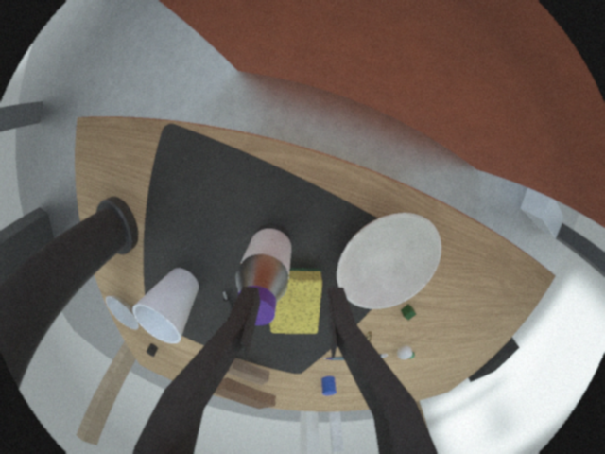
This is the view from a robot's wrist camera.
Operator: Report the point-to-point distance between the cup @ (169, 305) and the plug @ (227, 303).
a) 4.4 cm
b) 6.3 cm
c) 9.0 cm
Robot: c
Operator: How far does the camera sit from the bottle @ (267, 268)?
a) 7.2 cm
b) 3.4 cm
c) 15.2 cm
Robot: c
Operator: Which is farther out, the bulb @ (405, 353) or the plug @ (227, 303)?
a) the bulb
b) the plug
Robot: a
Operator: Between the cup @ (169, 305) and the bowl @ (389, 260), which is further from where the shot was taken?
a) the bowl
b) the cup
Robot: a
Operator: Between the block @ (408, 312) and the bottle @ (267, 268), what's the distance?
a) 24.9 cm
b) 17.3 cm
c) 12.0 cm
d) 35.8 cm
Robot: a
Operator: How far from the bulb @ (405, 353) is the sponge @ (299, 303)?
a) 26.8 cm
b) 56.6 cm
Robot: a
